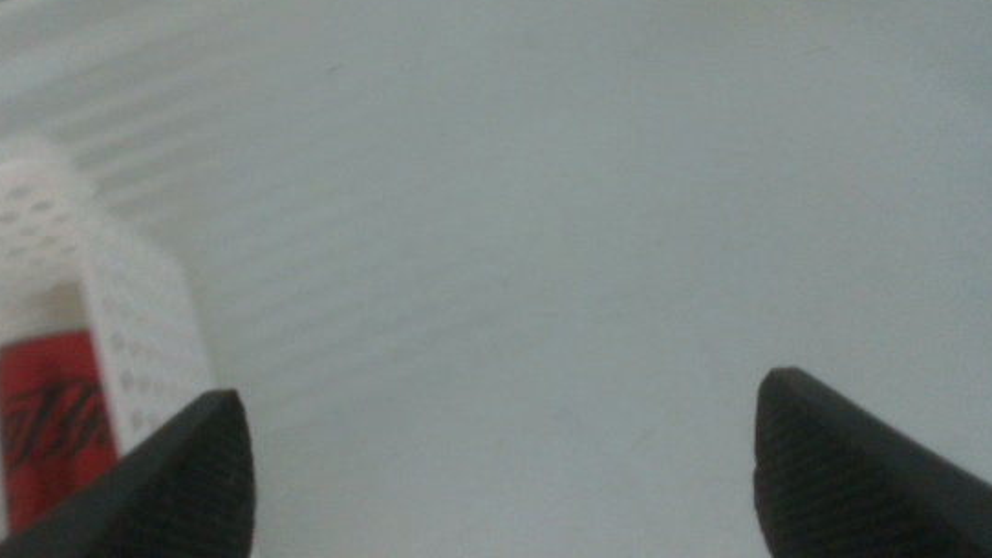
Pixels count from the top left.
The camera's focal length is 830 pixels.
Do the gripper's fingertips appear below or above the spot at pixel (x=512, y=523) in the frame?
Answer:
above
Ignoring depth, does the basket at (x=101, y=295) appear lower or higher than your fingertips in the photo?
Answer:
higher
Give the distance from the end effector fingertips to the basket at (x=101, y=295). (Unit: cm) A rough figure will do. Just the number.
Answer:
25
